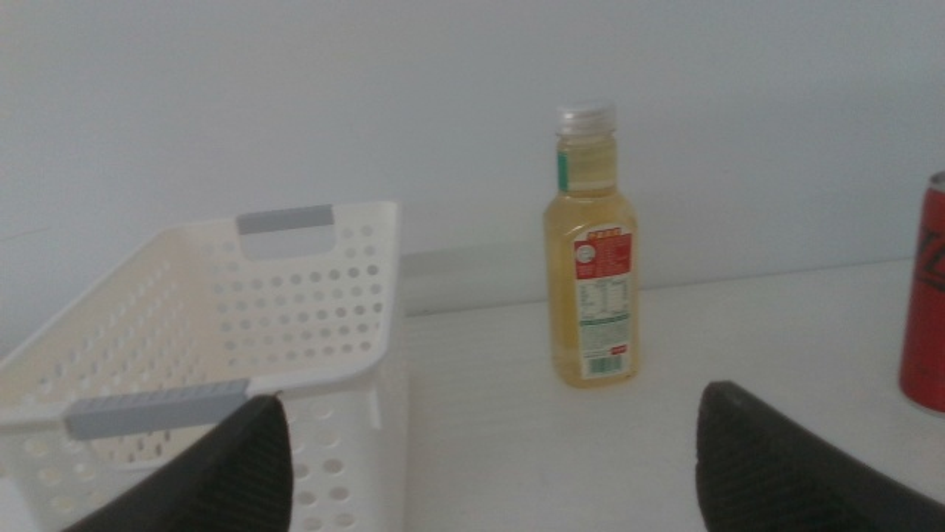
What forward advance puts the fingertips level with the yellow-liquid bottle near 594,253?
31.6 centimetres

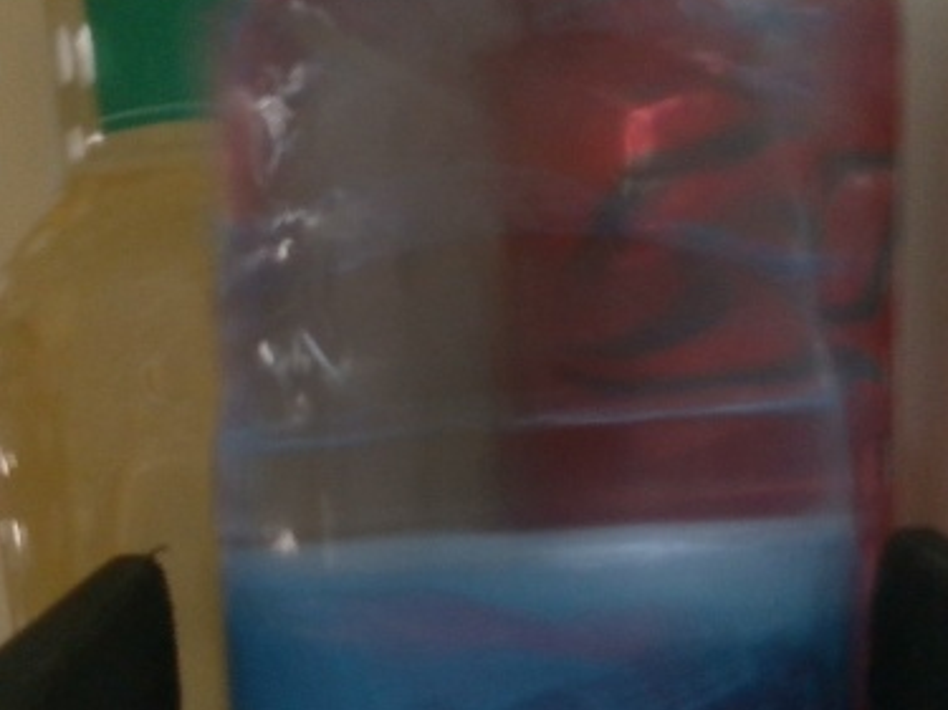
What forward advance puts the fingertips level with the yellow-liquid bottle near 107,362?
5.7 centimetres

